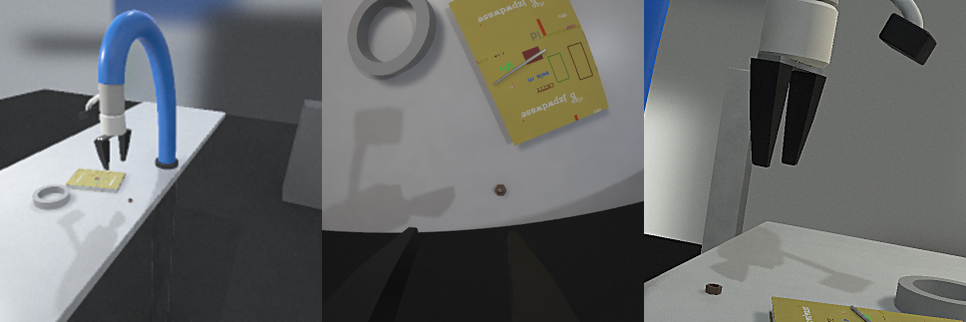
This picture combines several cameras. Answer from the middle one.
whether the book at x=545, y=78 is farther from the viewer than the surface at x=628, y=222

Nope.

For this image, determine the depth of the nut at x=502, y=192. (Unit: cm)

About 26.6 centimetres from the camera.

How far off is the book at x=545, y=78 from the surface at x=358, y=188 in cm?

I get 29.6 centimetres.

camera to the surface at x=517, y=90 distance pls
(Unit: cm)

I'd estimate 20.6 centimetres.

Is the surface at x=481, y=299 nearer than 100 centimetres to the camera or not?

Nope.

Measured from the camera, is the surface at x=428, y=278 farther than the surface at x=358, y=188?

Yep.

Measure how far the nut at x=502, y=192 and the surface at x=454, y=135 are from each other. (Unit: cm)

It comes to 9.3 centimetres.

